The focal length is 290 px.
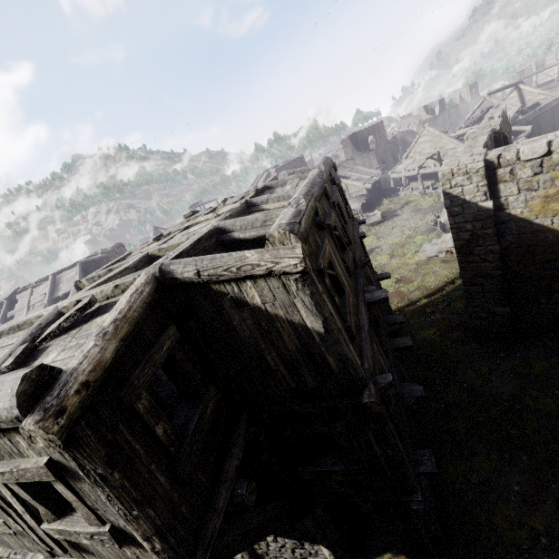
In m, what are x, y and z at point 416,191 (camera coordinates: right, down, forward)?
(16.03, -10.28, 34.02)

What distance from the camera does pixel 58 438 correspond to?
2.72 meters

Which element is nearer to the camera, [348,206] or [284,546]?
[284,546]

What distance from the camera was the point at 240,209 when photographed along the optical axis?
309 inches

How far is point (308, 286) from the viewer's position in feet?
13.5

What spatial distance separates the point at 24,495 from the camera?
365 centimetres

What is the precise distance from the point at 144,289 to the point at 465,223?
1071 centimetres

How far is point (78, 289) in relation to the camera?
8.37 meters

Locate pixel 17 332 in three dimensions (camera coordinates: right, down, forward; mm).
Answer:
(-5282, 1062, 5808)

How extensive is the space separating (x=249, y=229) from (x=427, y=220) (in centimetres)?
2489

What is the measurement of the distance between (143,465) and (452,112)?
9505cm

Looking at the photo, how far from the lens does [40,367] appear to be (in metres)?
2.97

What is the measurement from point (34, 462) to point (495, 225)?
1263 centimetres

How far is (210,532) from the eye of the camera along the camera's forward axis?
378 cm

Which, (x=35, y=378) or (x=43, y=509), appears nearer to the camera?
(x=35, y=378)

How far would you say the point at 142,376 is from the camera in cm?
375

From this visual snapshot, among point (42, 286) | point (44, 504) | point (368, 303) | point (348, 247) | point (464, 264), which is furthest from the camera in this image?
point (42, 286)

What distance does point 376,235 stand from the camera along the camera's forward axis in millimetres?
28498

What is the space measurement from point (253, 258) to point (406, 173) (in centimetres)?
3614

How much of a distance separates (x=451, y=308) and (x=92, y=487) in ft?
53.9

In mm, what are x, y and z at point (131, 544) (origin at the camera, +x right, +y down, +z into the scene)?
(-1838, 3280, 3591)

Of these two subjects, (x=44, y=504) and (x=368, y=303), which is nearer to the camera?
(x=44, y=504)

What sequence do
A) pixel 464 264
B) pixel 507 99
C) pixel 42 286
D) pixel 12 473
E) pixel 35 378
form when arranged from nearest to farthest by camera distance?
1. pixel 35 378
2. pixel 12 473
3. pixel 464 264
4. pixel 42 286
5. pixel 507 99
